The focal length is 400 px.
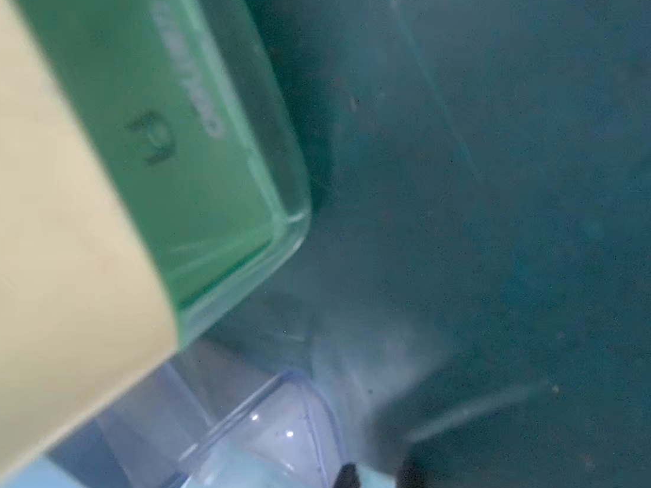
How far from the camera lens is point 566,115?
0.047 metres

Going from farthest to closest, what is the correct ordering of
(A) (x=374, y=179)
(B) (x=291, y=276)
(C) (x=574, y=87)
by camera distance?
1. (B) (x=291, y=276)
2. (A) (x=374, y=179)
3. (C) (x=574, y=87)

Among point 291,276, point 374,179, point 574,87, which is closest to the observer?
point 574,87

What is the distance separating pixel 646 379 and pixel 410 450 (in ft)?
0.167

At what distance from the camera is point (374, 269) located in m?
0.073

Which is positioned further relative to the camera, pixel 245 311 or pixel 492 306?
pixel 245 311

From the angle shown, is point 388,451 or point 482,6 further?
point 388,451

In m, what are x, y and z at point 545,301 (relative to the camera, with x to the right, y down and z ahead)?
(0.033, 0.008, 0.056)

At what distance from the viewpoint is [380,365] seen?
82 millimetres

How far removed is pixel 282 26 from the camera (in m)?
0.064

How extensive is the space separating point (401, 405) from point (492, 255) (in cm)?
4.1

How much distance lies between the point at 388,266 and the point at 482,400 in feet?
0.097

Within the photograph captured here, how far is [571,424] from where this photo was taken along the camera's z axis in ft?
0.202

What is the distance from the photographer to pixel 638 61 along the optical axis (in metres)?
0.041

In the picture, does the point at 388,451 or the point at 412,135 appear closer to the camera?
the point at 412,135

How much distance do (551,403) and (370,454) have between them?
49 mm

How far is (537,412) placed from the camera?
6.5 centimetres

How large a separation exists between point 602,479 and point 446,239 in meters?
0.048

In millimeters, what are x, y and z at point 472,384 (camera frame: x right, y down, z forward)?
(28, 24, 70)

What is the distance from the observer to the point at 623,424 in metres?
0.057

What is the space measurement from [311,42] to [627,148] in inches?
1.80

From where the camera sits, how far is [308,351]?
0.093 m

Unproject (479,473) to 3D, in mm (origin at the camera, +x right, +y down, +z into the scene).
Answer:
(33, 45, 78)
